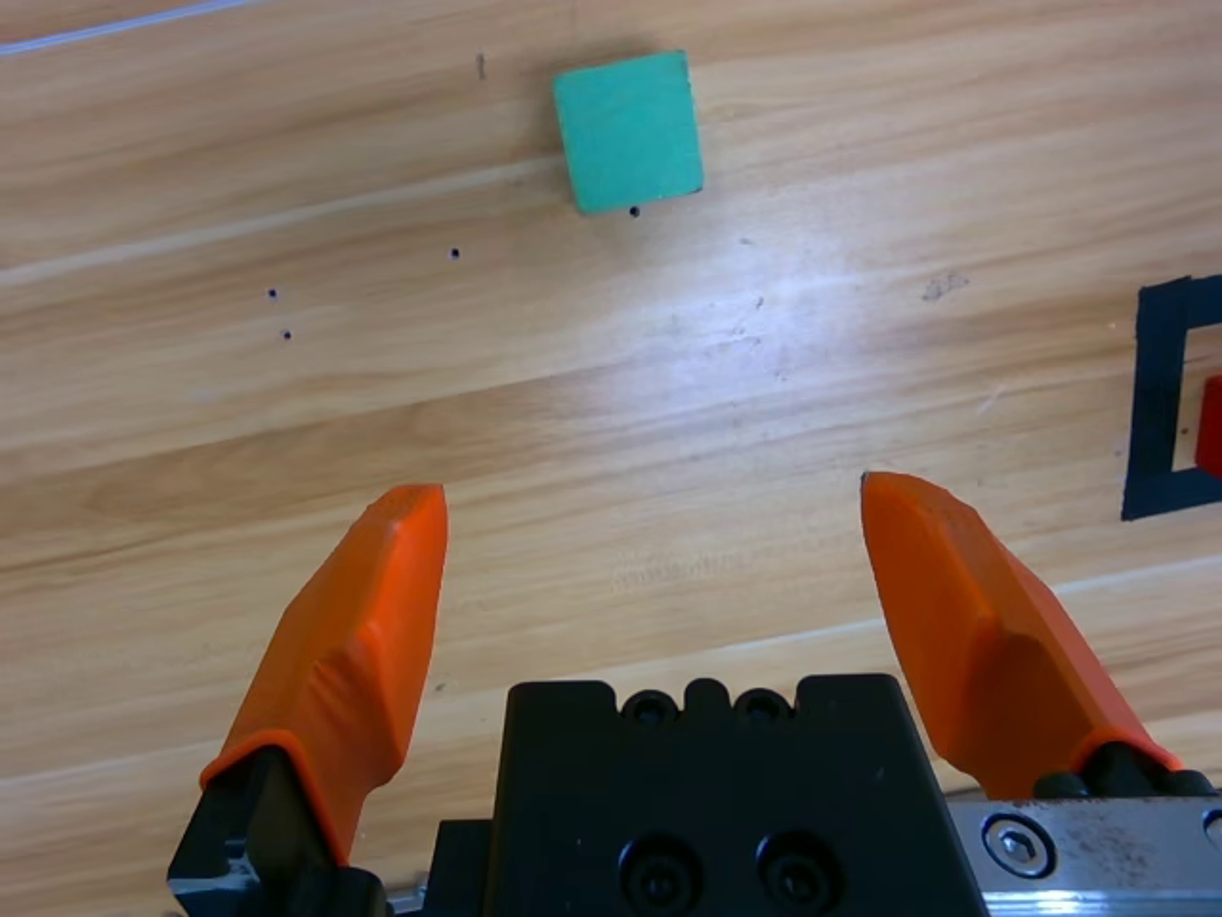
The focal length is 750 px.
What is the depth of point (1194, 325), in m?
0.296
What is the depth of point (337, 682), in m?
0.090
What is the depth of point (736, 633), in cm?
34.1
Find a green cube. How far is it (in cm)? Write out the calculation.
Pixel: (625, 113)
Endpoints: (618, 63), (644, 202)
Size in the image = sqrt((644 - 618)^2 + (202 - 63)^2) = 141 px
Physical size ≈ 4.0 cm
Depth = focal length * physical size / size in the image = 750 * 4.0 / 141 = 21.3 cm
